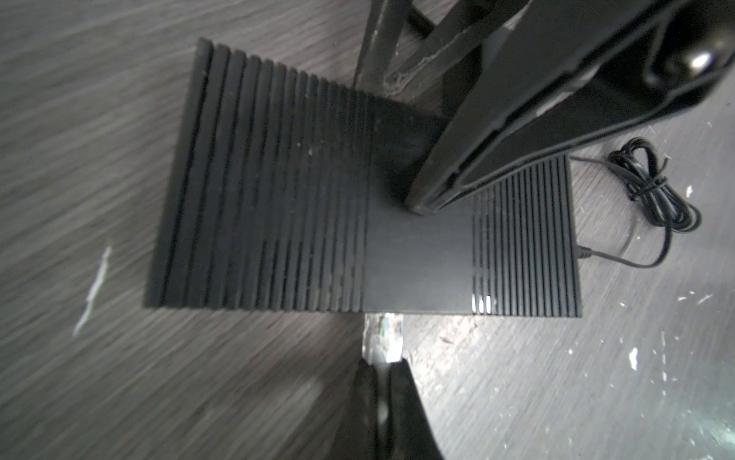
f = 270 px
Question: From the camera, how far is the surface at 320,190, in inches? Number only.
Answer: 3.2

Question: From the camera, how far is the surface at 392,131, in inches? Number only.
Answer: 3.6

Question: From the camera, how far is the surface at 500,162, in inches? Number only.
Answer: 3.2

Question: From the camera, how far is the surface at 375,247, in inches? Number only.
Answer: 3.3

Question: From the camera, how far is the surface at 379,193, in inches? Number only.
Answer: 3.4

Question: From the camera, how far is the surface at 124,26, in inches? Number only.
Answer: 3.6

